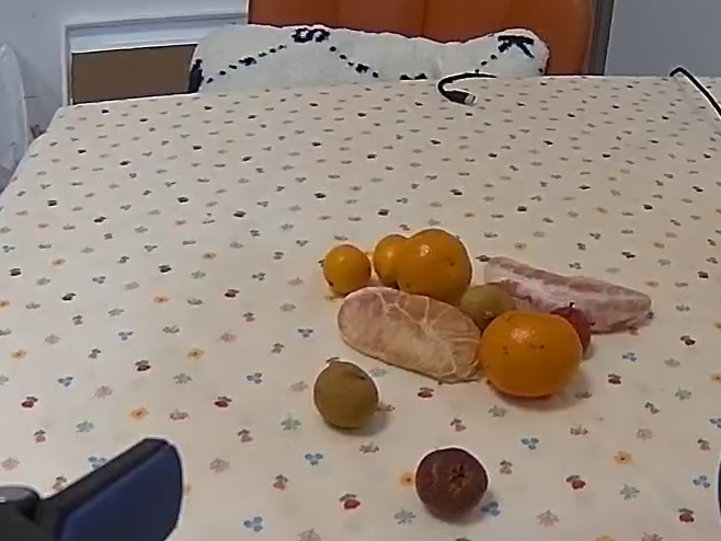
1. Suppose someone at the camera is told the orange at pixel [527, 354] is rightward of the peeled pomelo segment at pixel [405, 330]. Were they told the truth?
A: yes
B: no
A
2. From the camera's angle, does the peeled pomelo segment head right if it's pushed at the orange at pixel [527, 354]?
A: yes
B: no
A
